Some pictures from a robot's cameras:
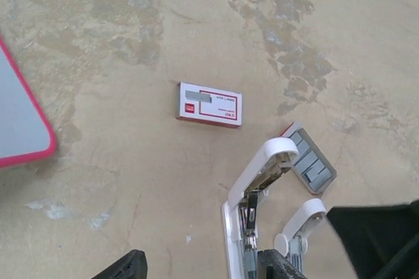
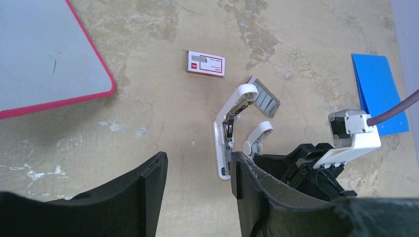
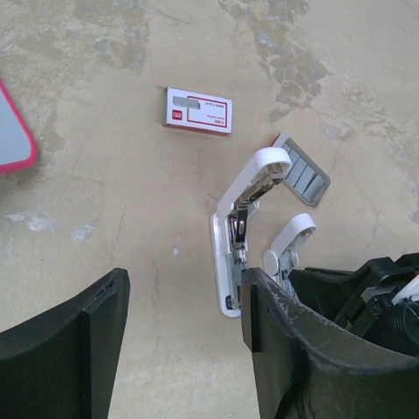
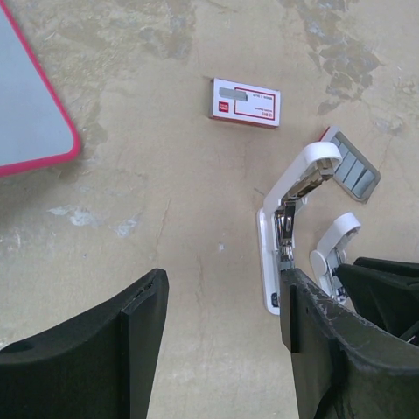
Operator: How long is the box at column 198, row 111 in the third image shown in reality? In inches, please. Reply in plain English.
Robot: Approximately 2.7 inches.
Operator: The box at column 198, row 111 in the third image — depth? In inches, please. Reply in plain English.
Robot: Its depth is about 14.6 inches.
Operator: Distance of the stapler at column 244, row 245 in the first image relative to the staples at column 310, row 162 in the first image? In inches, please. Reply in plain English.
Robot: Straight line: 5.5 inches.
